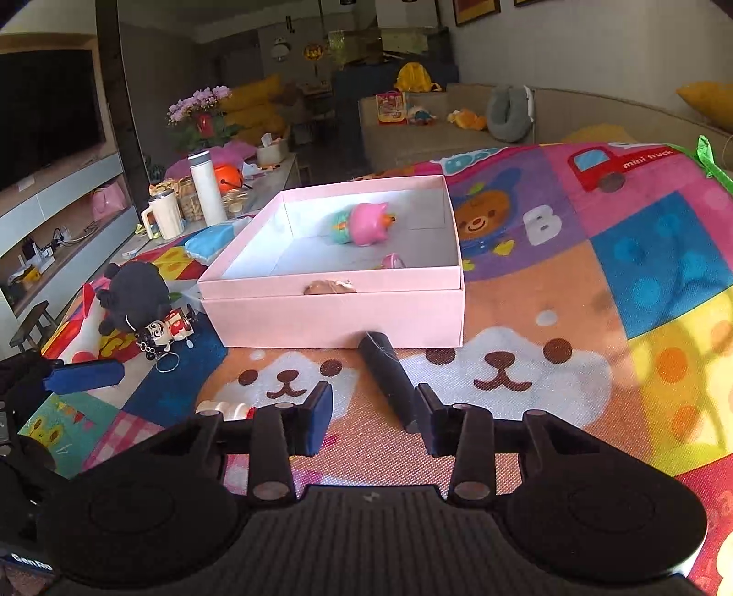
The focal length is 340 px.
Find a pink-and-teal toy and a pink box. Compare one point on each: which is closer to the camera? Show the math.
Pink-and-teal toy: pixel (365, 224), depth: about 36.0 cm
Pink box: pixel (255, 305), depth: about 24.2 cm
Comparison: 24.2 < 36.0
Closer to the camera: pink box
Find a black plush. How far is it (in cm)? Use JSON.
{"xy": [136, 299], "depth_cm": 27.6}
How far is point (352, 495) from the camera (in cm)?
5.5
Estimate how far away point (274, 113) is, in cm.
237.7
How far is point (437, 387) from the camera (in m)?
0.220
